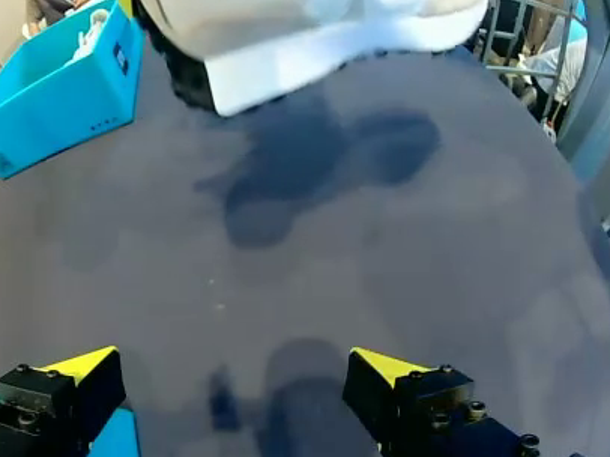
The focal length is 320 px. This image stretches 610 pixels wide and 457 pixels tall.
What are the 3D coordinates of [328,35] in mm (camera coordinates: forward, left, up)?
(161, -19, 111)

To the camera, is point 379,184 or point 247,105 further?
point 379,184

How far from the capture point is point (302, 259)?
306mm

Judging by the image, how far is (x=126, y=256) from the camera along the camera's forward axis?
1.014ft

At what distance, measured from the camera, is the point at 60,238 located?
1.055 feet

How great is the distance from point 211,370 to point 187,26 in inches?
10.33

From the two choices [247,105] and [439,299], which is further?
[439,299]

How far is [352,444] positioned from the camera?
221mm

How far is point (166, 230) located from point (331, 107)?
270 millimetres

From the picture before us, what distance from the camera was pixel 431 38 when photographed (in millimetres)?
178

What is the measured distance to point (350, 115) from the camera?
1.334 feet

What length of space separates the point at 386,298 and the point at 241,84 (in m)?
0.219

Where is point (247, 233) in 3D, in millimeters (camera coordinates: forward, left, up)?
(321, 59, -5)

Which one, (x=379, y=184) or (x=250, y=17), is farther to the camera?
(x=379, y=184)

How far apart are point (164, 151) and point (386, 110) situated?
0.309 m

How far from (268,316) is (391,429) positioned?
0.214 meters

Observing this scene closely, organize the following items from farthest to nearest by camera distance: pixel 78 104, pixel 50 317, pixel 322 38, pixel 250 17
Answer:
pixel 78 104
pixel 50 317
pixel 322 38
pixel 250 17

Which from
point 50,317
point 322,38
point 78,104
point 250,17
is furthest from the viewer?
point 78,104

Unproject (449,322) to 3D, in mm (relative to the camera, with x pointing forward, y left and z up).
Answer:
(271, -141, -86)

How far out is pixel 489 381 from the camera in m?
0.241

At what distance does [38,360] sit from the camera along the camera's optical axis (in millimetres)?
241

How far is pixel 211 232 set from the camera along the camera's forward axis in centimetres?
32.2

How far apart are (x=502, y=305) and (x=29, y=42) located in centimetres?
100.6
